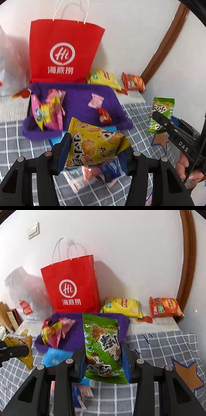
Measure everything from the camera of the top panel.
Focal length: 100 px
(1) i need the depth for the small pink candy located at [96, 100]
Solution: Roughly 14.7 inches
(2) How far back from the lens is the yellow snack packet located at [94, 142]?
Solution: Roughly 3.5 inches
(3) From this vantage point, how far off is the purple felt tray located at [78, 97]?
Solution: Roughly 14.7 inches
(4) Of the red paper bag located at [63, 52] and point [50, 161], which one is farther from the camera?
Solution: The red paper bag located at [63, 52]
(5) From the small pink candy located at [96, 100], how far is the red paper bag located at [63, 52]?
Solution: Roughly 8.4 inches
(6) What is the direct line distance between the purple felt tray located at [78, 97] and the yellow snack packet located at [94, 142]?
Solution: Roughly 11.9 inches
(7) What's the z-distance of point [86, 149] from the camera?
Solution: Roughly 3.5 inches
